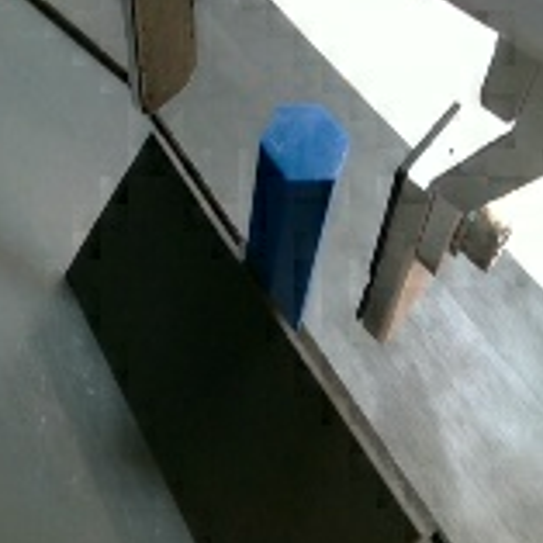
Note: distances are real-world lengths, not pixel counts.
### Compute the norm of the vector from the point at <67, 465> to the point at <295, 506>.
I get 56 mm.

### depth check: the point at <295, 506> vs the point at <112, 74>, which is farther
Probably the point at <112, 74>.

### How far is the point at <143, 396> from me, looking through this camera?
Depth: 160 mm.

### So how far away from us is the point at <39, 81> in this picture?
Maybe 298 mm.

### Along the viewing direction, how far away is the point at <67, 465>?
Approximately 124 mm.

